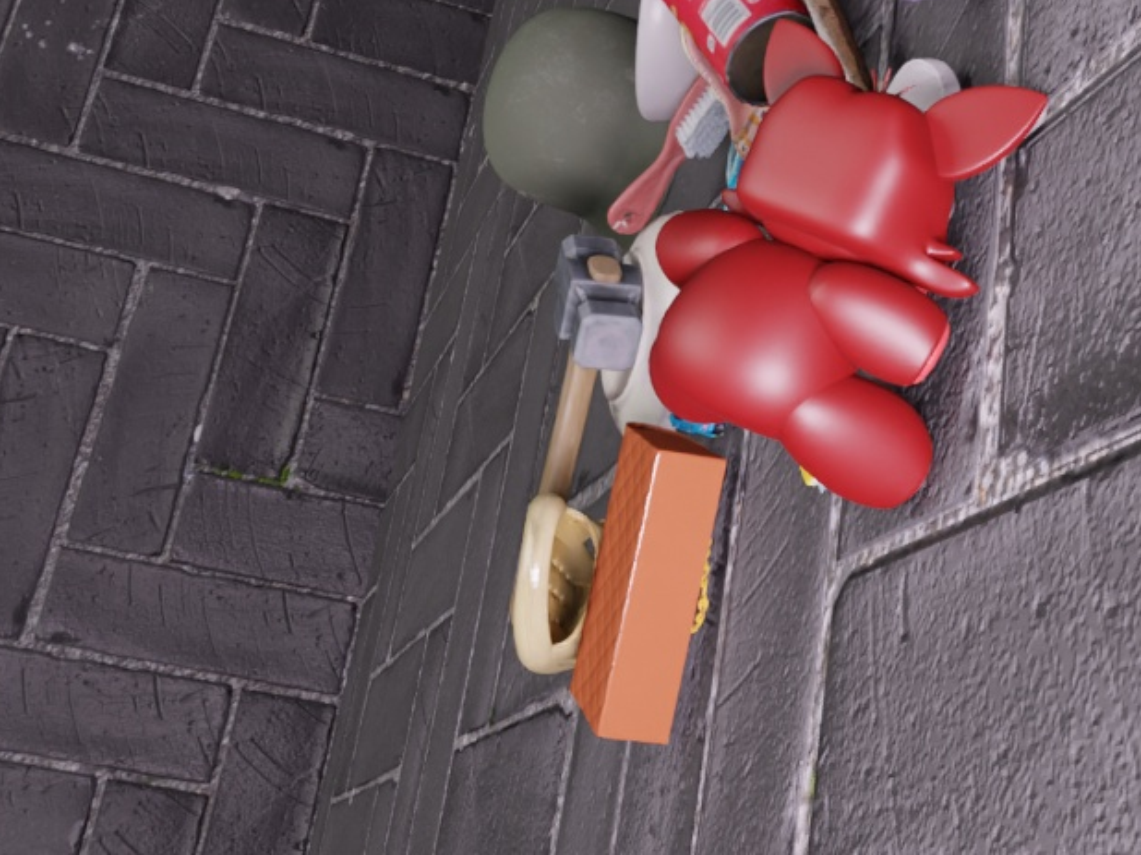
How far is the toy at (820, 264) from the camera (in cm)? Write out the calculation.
Opposite edges: (998, 85), (862, 507)
Actual size ≈ 20.4 cm
Apparent size = √((998 − 862)² + (507 − 85)²) = 443 px
Focal length ≈ 1690 px
Distance = focal length × actual size / apparent size = 1690 × 20.4 / 443 = 77.8 cm
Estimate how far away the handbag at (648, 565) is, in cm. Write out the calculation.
Opposite edges: (680, 434), (617, 739)
Actual size ≈ 19.3 cm
Apparent size = √((680 − 617)² + (739 − 434)²) = 311 px
Distance = focal length × actual size / apparent size = 1690 × 19.3 / 311 = 104.9 cm
